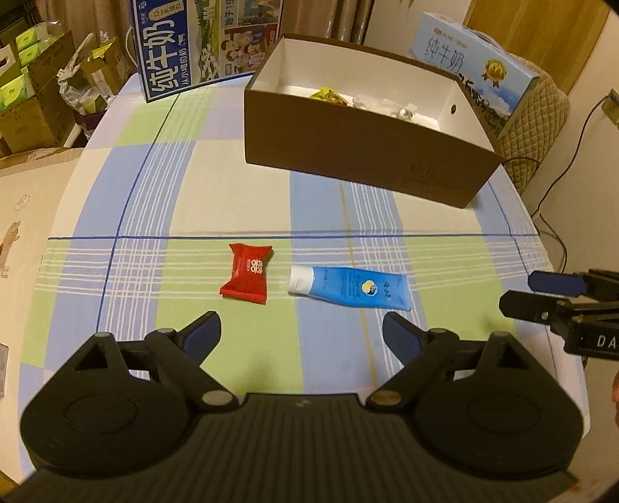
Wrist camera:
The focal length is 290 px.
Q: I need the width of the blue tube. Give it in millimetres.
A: 41
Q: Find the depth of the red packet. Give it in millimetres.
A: 289
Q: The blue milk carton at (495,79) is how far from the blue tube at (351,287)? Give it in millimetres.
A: 509
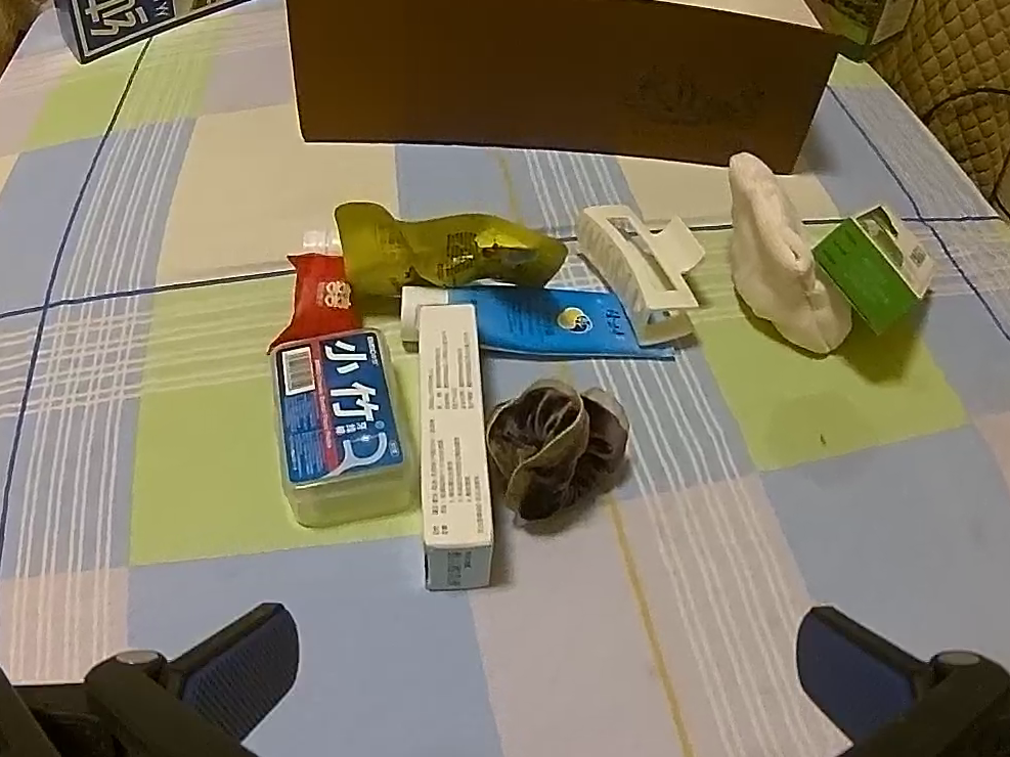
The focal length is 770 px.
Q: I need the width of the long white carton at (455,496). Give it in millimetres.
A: 26
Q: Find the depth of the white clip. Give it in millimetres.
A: 407
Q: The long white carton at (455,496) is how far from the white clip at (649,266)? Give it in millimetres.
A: 180
